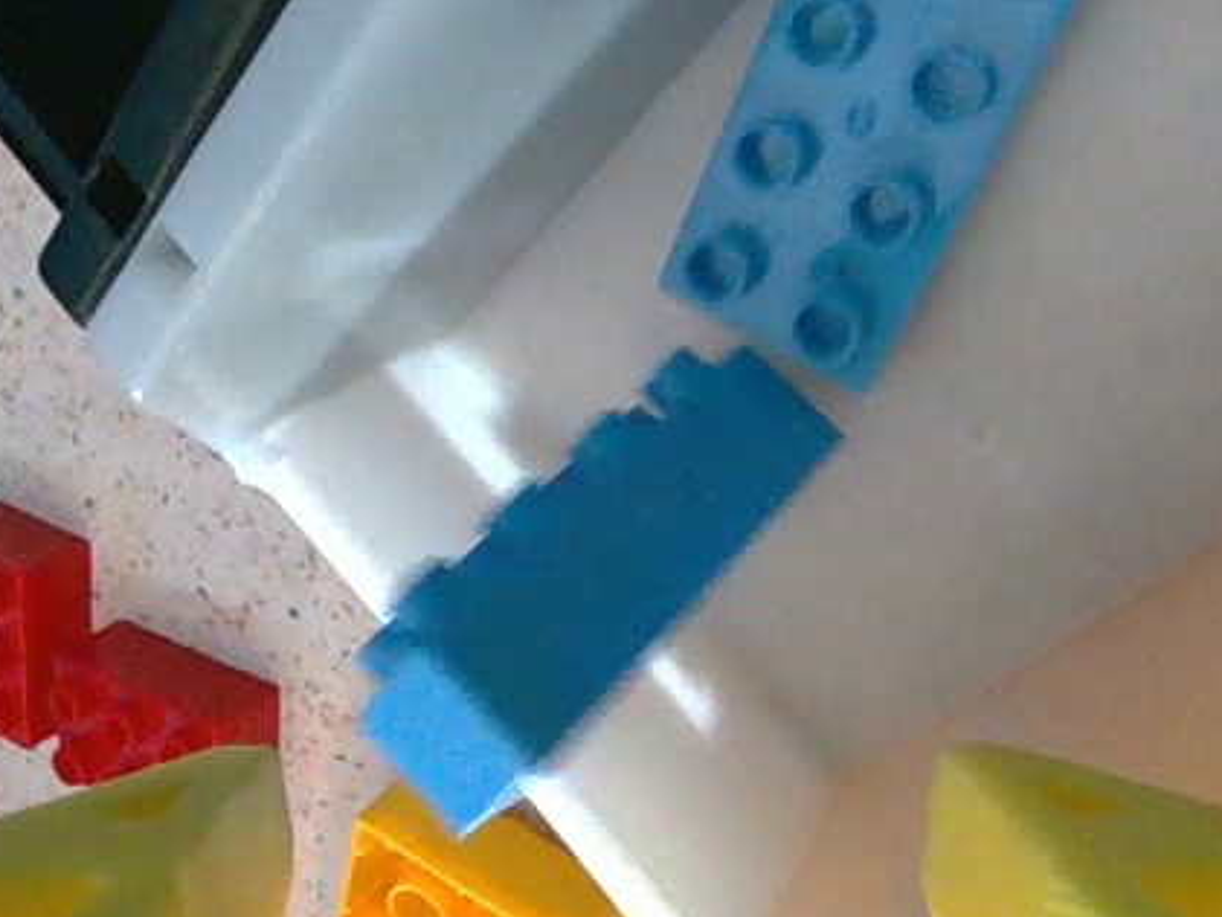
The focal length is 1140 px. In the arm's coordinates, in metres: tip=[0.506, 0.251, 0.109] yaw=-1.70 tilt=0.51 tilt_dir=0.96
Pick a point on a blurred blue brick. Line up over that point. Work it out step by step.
Blurred blue brick: pixel (599, 578)
Spot straight below the gripper: (865, 489)
Error right in the picture ≈ -0.018 m
Error up in the picture ≈ 0.004 m
Picture right, in the arm's axes = (cos(yaw), sin(yaw)) = (cos(-1.70), sin(-1.70)) = (-0.129, -0.992)
Picture up, in the arm's axes = (-sin(yaw), cos(yaw)) = (0.992, -0.129)
Move = error right * picture right + error up * picture up = -0.018 * (-0.129, -0.992) + 0.004 * (0.992, -0.129) = (0.006, 0.017) m
Goal = tip + move = (0.506, 0.251) + (0.006, 0.017) = (0.512, 0.268) m
Distance to move = sqrt(0.006^2 + 0.017^2) = 0.018 m
Lined up before the move (within 0.02 m)? 0.018 < 0.02, so yes
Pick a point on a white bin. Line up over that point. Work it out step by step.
White bin: pixel (1165, 340)
Spot straight below the gripper: (865, 489)
Error right in the picture ≈ 0.038 m
Error up in the picture ≈ 0.026 m
Picture right, in the arm's axes = (cos(yaw), sin(yaw)) = (cos(-1.70), sin(-1.70)) = (-0.129, -0.992)
Picture up, in the arm's axes = (-sin(yaw), cos(yaw)) = (0.992, -0.129)
Move = error right * picture right + error up * picture up = 0.038 * (-0.129, -0.992) + 0.026 * (0.992, -0.129) = (0.021, -0.041) m
Goal = tip + move = (0.506, 0.251) + (0.021, -0.041) = (0.527, 0.210) m
Distance to move = sqrt(0.021^2 + (-0.041)^2) = 0.046 m
Lined up before the move (within 0.02 m)? 0.046 >= 0.02, so no
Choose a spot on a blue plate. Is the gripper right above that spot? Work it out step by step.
Blue plate: pixel (889, 94)
Spot straight below the gripper: (865, 489)
Error right in the picture ≈ 0.005 m
Error up in the picture ≈ 0.057 m
Picture right, in the arm's axes = (cos(yaw), sin(yaw)) = (cos(-1.70), sin(-1.70)) = (-0.129, -0.992)
Picture up, in the arm's axes = (-sin(yaw), cos(yaw)) = (0.992, -0.129)
Move = error right * picture right + error up * picture up = 0.005 * (-0.129, -0.992) + 0.057 * (0.992, -0.129) = (0.056, -0.012) m
Goal = tip + move = (0.506, 0.251) + (0.056, -0.012) = (0.562, 0.239) m
Distance to move = sqrt(0.056^2 + (-0.012)^2) = 0.057 m
Lined up (within 0.02 m)? 0.057 >= 0.02, so no
